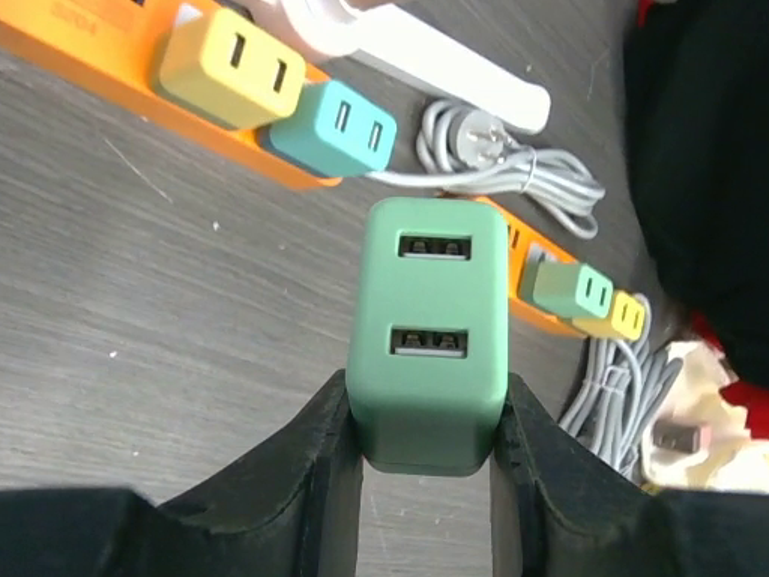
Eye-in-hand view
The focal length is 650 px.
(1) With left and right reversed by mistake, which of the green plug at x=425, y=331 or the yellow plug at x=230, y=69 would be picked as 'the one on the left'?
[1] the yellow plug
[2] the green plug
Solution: [2] the green plug
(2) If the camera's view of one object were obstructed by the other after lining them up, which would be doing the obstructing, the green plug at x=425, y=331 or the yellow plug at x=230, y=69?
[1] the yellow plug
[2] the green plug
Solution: [2] the green plug
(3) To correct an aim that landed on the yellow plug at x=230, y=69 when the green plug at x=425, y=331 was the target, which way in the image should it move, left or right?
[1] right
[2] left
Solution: [1] right
